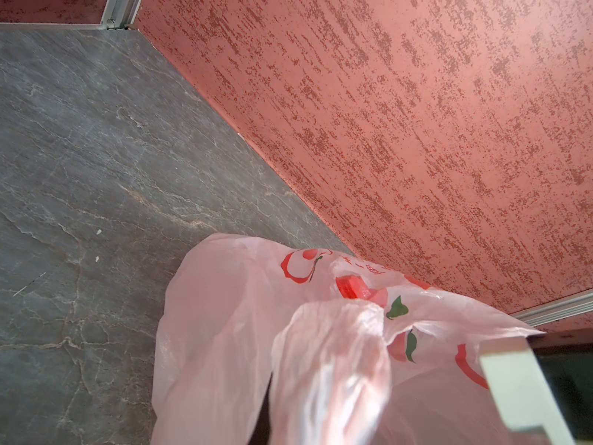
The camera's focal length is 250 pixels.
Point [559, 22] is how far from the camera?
39.7 centimetres
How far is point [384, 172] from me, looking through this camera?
57.8 centimetres
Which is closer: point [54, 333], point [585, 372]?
point [585, 372]
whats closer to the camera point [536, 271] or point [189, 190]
point [189, 190]
